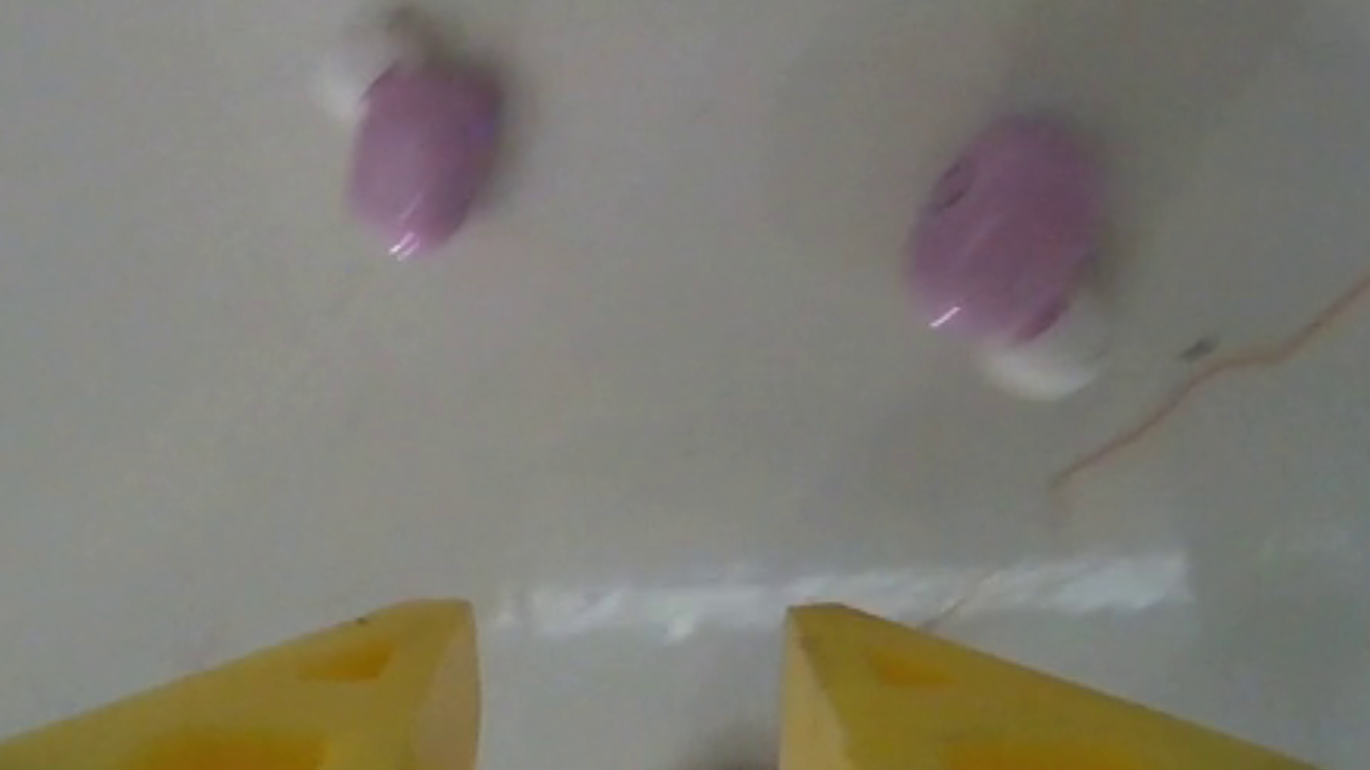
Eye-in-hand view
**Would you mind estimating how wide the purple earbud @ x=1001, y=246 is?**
About 1.8cm.

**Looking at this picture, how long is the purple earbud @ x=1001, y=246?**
About 2.9cm.

